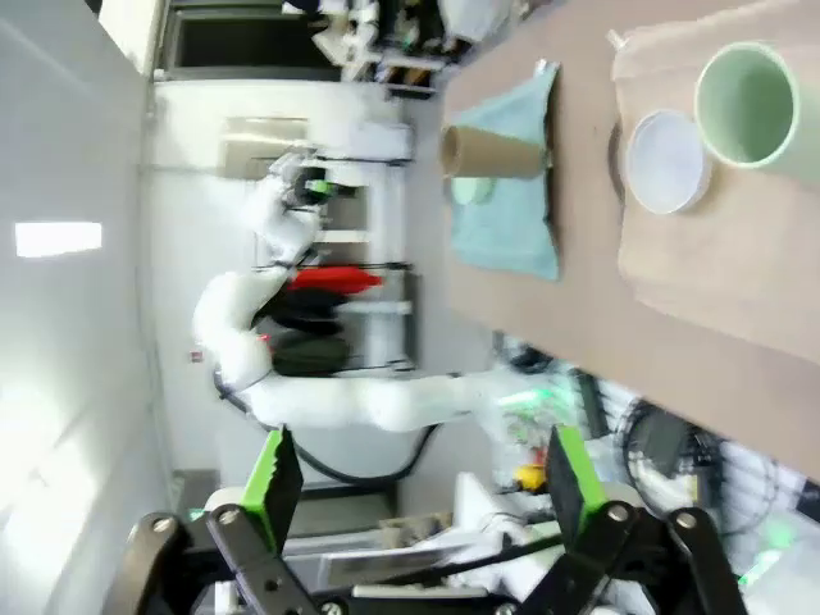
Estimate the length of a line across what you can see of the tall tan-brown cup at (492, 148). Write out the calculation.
True size ≈ 6.8 cm
Opposite edges: (492, 133), (492, 176)
Size in the image = 176 − 133 = 43 px
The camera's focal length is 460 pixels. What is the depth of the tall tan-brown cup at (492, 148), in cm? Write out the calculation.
Distance = focal length × true size / size in the image = 460 × 6.8 / 43 = 72.7 cm
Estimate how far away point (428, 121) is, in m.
3.630
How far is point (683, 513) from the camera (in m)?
0.088
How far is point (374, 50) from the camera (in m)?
2.684
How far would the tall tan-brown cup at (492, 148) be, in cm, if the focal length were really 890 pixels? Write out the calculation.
Distance = focal length × true size / size in the image = 890 × 6.8 / 43 = 140.7 cm
